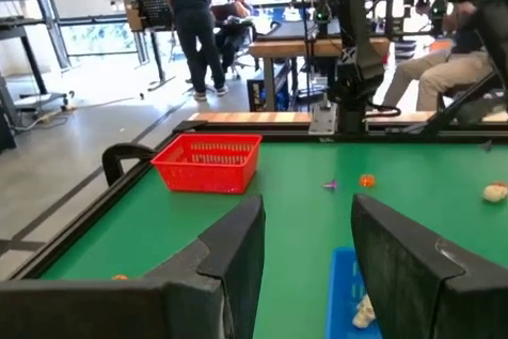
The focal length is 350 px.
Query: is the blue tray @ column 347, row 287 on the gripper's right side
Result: yes
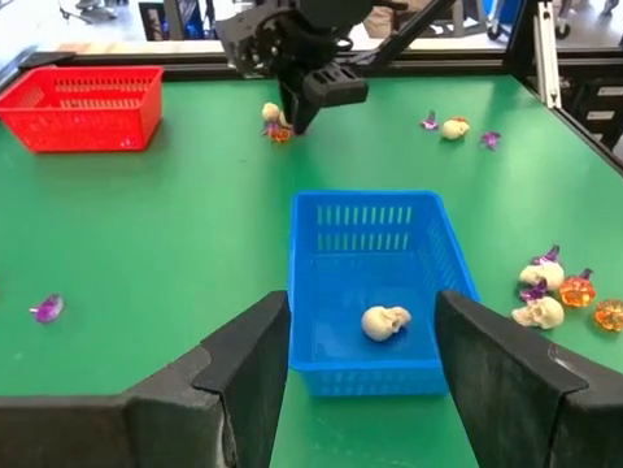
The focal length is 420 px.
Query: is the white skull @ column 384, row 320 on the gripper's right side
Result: yes
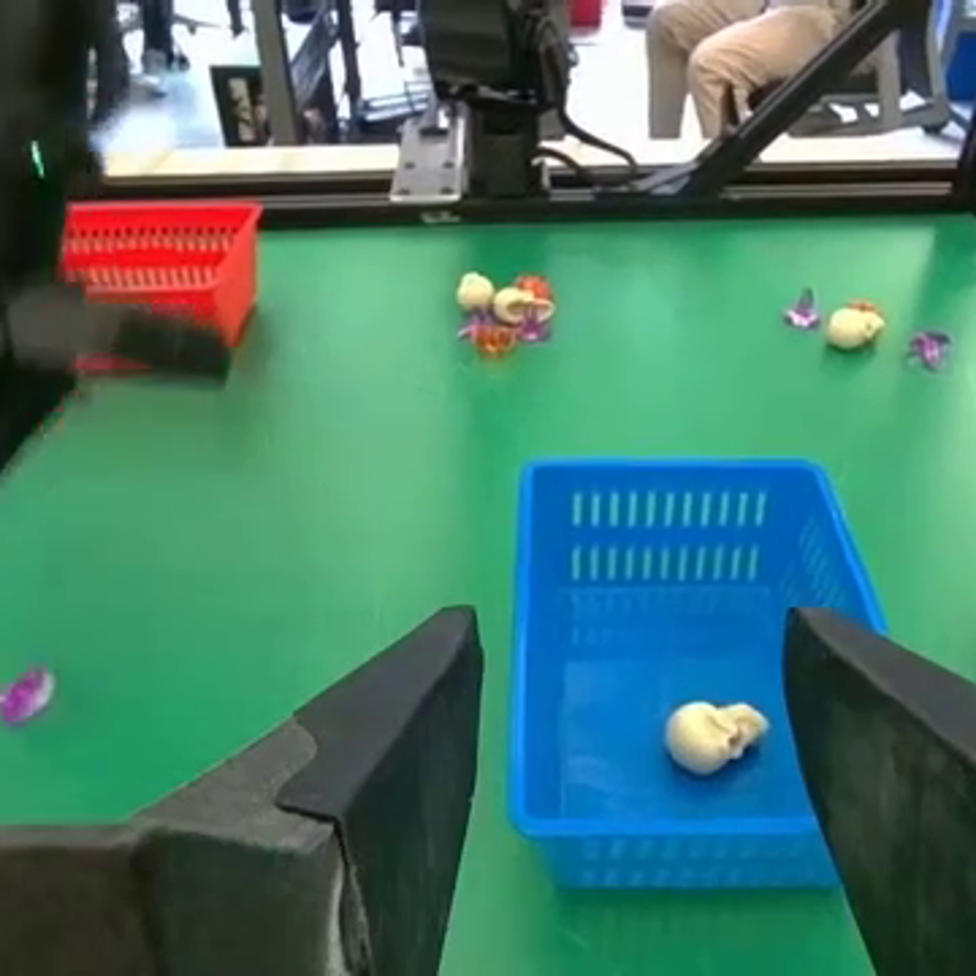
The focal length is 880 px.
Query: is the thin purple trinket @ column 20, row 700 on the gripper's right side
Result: no
